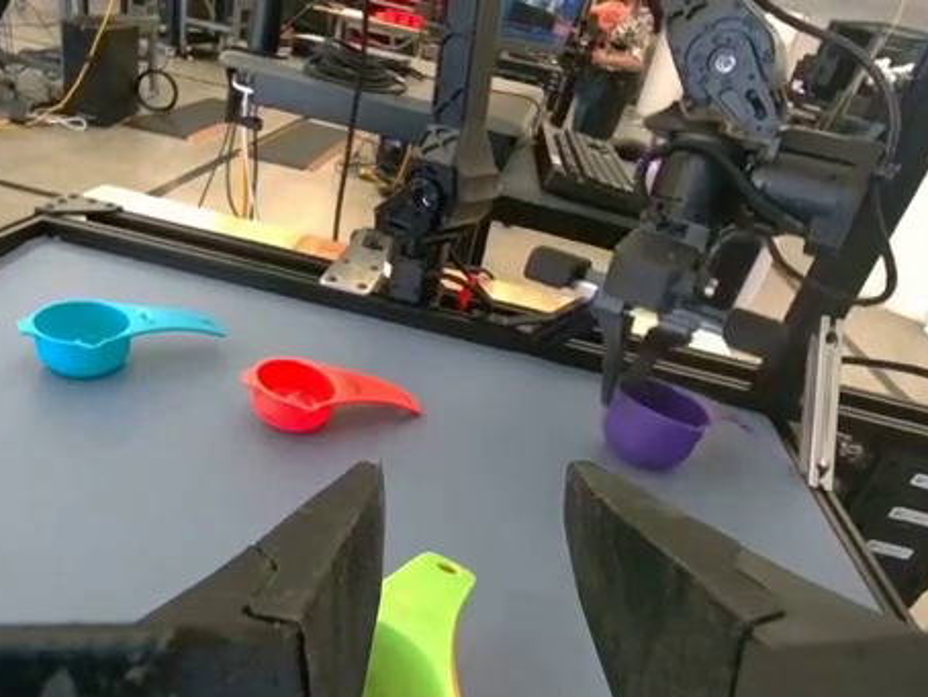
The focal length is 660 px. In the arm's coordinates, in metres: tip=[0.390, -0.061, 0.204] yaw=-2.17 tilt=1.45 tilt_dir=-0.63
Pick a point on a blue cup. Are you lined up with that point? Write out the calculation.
Blue cup: pixel (80, 330)
Where the gripper would land if lowered vertically: below the picture
Gap right in the picture ≈ -0.216 m
Gap up in the picture ≈ 0.343 m
Picture right, in the arm's axes = (cos(yaw), sin(yaw)) = (cos(-2.17), sin(-2.17)) = (-0.564, -0.826)
Picture up, in the arm's axes = (-sin(yaw), cos(yaw)) = (0.826, -0.564)
Move = gap right * picture right + gap up * picture up = -0.216 * (-0.564, -0.826) + 0.343 * (0.826, -0.564) = (0.405, -0.015) m
Goal = tip + move = (0.390, -0.061) + (0.405, -0.015) = (0.795, -0.076) m
Length of the move = sqrt(0.405^2 + (-0.015)^2) = 0.405 m
Lined up (within 0.02 m)? 0.405 >= 0.02, so no
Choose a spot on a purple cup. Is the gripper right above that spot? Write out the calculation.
Purple cup: pixel (659, 420)
Where the gripper would land if lowered vertically: below the picture
Gap right in the picture ≈ 0.196 m
Gap up in the picture ≈ 0.312 m
Picture right, in the arm's axes = (cos(yaw), sin(yaw)) = (cos(-2.17), sin(-2.17)) = (-0.564, -0.826)
Picture up, in the arm's axes = (-sin(yaw), cos(yaw)) = (0.826, -0.564)
Move = gap right * picture right + gap up * picture up = 0.196 * (-0.564, -0.826) + 0.312 * (0.826, -0.564) = (0.147, -0.338) m
Goal = tip + move = (0.390, -0.061) + (0.147, -0.338) = (0.537, -0.399) m
Length of the move = sqrt(0.147^2 + (-0.338)^2) = 0.369 m
Lined up (within 0.02 m)? 0.369 >= 0.02, so no
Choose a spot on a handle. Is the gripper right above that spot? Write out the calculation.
Handle: pixel (154, 319)
Where the gripper would land if lowered vertically: below the picture
Gap right in the picture ≈ -0.170 m
Gap up in the picture ≈ 0.359 m
Picture right, in the arm's axes = (cos(yaw), sin(yaw)) = (cos(-2.17), sin(-2.17)) = (-0.564, -0.826)
Picture up, in the arm's axes = (-sin(yaw), cos(yaw)) = (0.826, -0.564)
Move = gap right * picture right + gap up * picture up = -0.170 * (-0.564, -0.826) + 0.359 * (0.826, -0.564) = (0.392, -0.062) m
Goal = tip + move = (0.390, -0.061) + (0.392, -0.062) = (0.782, -0.123) m
Length of the move = sqrt(0.392^2 + (-0.062)^2) = 0.397 m
Lined up (within 0.02 m)? 0.397 >= 0.02, so no
